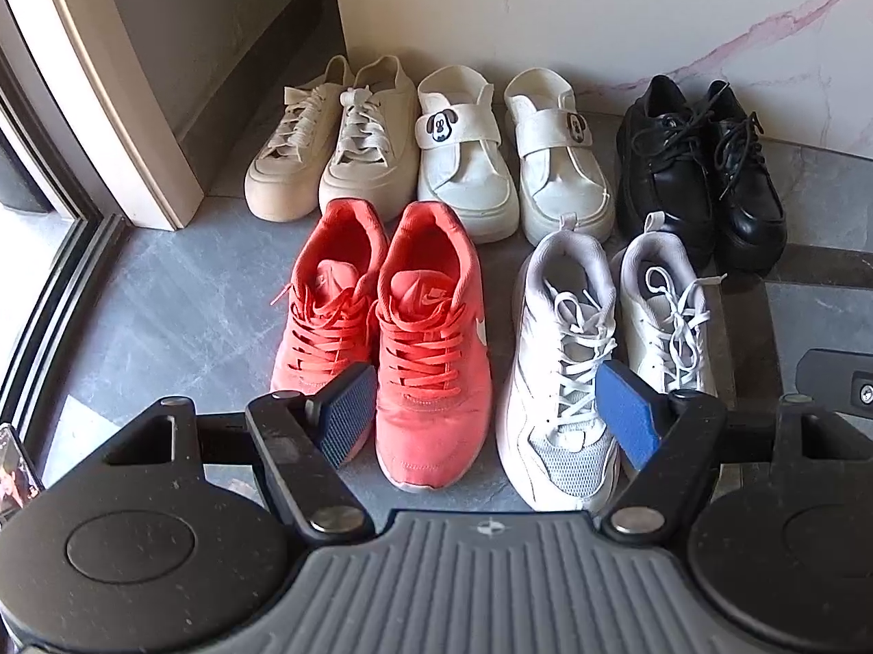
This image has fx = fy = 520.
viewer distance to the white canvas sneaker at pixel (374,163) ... 54.0 cm
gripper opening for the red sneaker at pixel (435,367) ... 8.6 cm
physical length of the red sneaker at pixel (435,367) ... 23.8 cm
